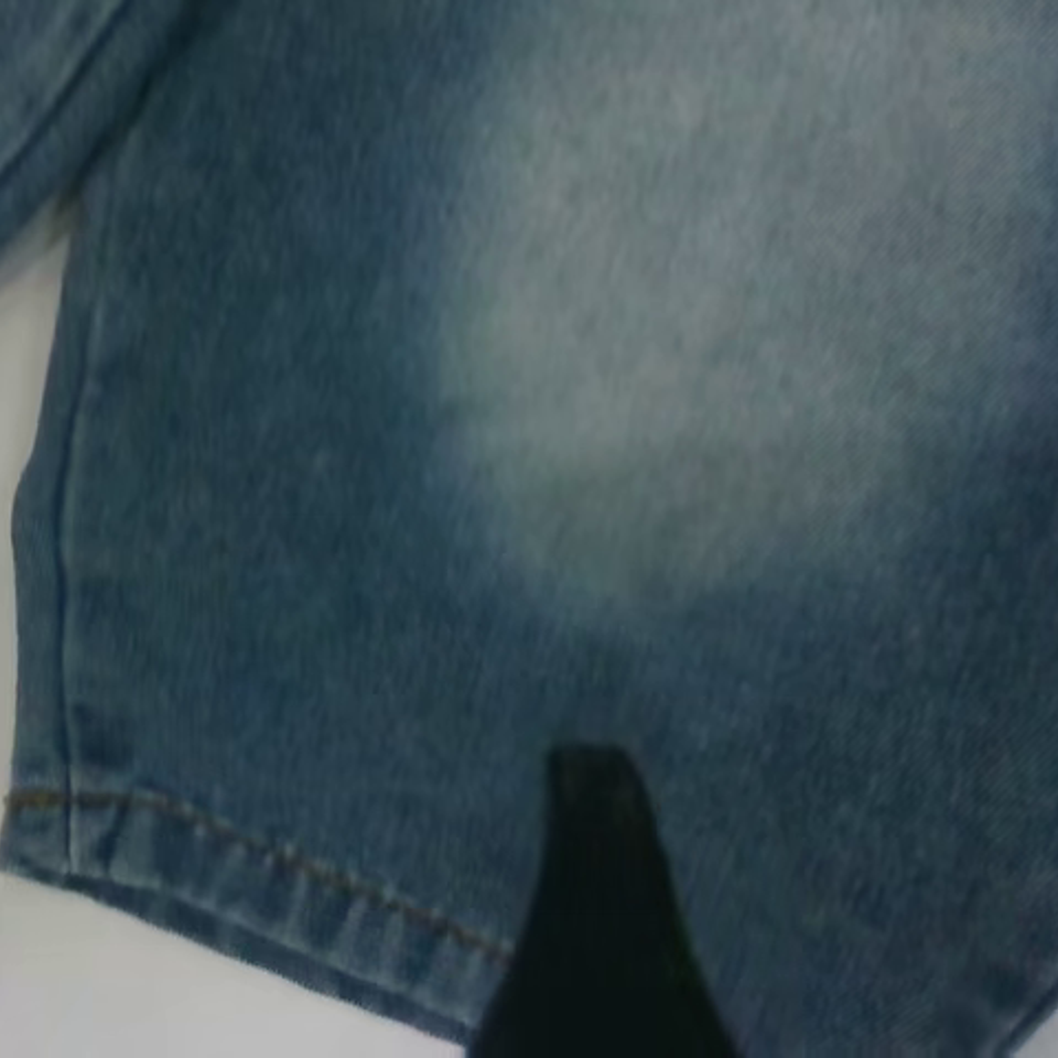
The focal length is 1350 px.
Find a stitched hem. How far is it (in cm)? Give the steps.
Position in the image: (157, 858)
Endpoints: (229, 952), (271, 843)
Size in pixels = √((271 - 229)² + (952 - 843)²) = 117 px
True size ≈ 2.4 cm
Distance = focal length × true size / size in pixels = 1350 × 2.4 / 117 = 27.7 cm
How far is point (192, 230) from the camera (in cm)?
25.2
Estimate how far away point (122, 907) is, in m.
0.268
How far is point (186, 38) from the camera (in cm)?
24.7
